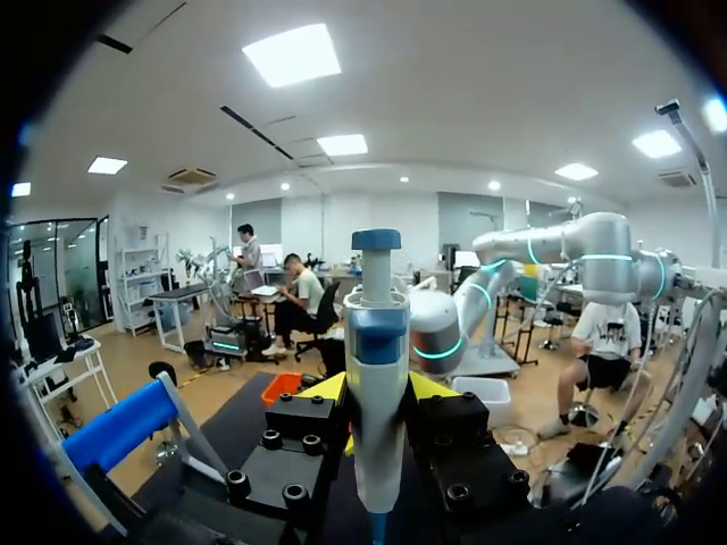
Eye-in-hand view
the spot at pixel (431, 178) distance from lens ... 4.16 m.
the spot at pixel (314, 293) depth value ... 2.47 m.
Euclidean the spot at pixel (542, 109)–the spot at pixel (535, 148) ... 1.03 m.
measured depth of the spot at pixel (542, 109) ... 1.44 m.
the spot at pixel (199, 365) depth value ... 2.02 m.
